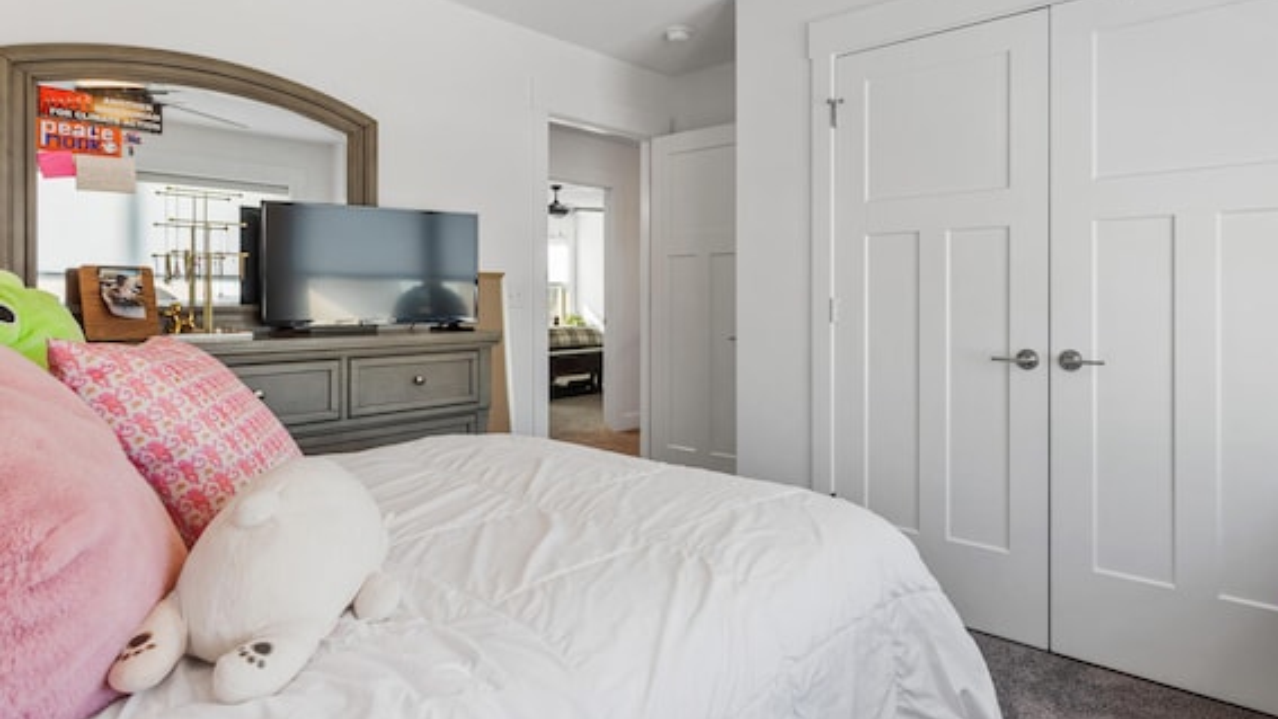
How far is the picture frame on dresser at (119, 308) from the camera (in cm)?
237.7
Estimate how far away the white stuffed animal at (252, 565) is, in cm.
81.4
